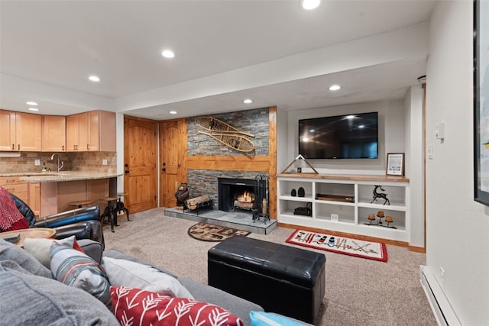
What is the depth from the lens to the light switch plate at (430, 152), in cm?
209.8
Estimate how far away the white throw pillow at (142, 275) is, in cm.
94.4
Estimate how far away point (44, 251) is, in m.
1.11
